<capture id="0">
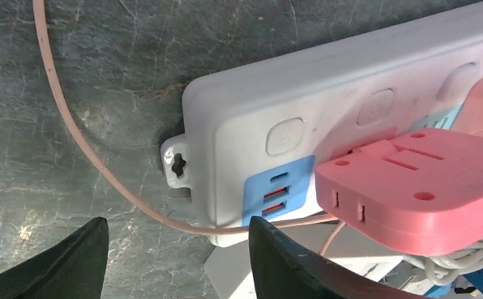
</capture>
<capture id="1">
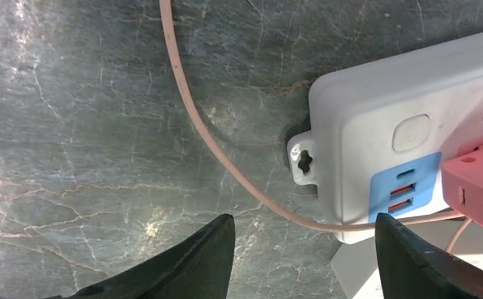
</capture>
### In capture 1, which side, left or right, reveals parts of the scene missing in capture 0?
left

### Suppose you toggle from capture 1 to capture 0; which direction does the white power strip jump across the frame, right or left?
left

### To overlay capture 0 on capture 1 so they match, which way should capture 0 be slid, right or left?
right

